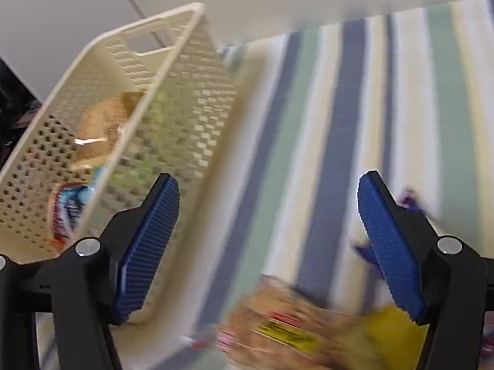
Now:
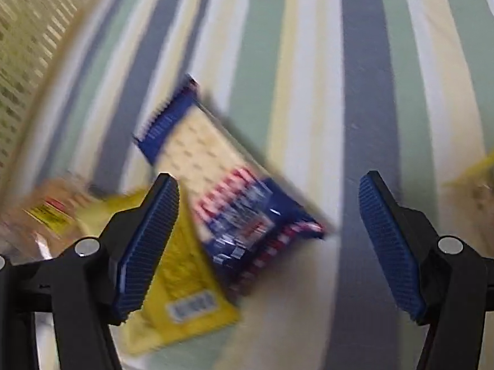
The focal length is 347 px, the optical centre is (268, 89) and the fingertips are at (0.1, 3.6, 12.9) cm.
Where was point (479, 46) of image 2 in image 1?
out of view
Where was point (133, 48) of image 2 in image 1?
[318, 145]
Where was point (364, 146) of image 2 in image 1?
out of view
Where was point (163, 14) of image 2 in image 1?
[345, 111]
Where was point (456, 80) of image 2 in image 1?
out of view
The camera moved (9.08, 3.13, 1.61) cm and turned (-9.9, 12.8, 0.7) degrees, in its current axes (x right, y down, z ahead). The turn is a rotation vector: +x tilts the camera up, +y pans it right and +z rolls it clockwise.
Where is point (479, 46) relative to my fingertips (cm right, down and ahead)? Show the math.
In image 1: out of view, so can't triangulate
Estimated depth ~ 19.0 cm
Right of the camera ~ 13.5 cm
Down from the camera ~ -2.7 cm
From the fingertips = (right, down, depth) - fingertips = (13.5, -2.7, 19.0) - (0.1, 3.6, 12.9) = (13.4, -6.3, 6.1) cm
Would closing now pinch that exact spot? no
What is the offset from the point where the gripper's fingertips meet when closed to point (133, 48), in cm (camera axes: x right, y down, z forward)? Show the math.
In image 1: (318, 145)
Lens distortion: too large to triangulate
Estimated depth ~ 27.1 cm
Right of the camera ~ -11.3 cm
Down from the camera ~ -3.4 cm
From the fingertips = (right, down, depth) - fingertips = (-11.3, -3.4, 27.1) - (0.1, 3.6, 12.9) = (-11.4, -7.0, 14.2) cm
Would closing now pinch that exact spot? no
